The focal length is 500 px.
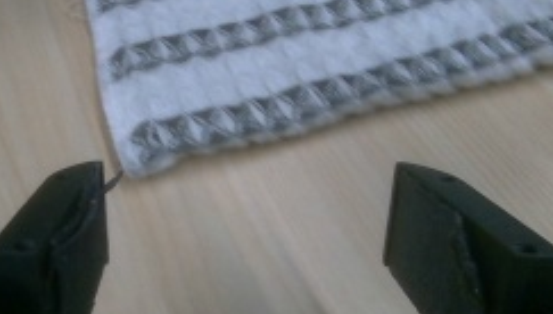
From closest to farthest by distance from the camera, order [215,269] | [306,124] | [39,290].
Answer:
1. [39,290]
2. [215,269]
3. [306,124]

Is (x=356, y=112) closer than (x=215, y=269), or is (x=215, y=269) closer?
(x=215, y=269)

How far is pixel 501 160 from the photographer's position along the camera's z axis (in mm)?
166

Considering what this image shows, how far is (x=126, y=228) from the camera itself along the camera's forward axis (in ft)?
0.450

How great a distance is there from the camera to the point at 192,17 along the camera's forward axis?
18.4 cm

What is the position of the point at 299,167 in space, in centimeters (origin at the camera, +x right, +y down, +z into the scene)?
(0.6, 0.3, 15.5)

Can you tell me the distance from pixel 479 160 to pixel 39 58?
0.494ft

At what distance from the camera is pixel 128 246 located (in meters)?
0.134

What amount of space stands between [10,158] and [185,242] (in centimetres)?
6.2

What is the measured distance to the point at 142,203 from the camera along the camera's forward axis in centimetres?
14.2

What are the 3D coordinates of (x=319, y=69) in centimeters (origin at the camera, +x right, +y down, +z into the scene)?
(1.4, -3.1, 17.7)

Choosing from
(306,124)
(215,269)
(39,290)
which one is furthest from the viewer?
(306,124)

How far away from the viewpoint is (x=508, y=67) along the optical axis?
188 mm

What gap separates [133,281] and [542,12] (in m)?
0.182

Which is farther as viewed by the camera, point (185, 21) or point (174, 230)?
point (185, 21)

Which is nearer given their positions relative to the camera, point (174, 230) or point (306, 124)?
point (174, 230)

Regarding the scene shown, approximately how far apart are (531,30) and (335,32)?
7.3cm

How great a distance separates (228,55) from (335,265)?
0.082 meters

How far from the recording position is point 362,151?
0.529 ft

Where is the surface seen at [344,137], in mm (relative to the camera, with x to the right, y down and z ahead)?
(21, -6, 163)

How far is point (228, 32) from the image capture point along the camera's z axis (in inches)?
7.16

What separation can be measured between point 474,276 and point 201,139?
0.097 meters

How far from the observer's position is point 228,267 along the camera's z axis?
0.135 metres
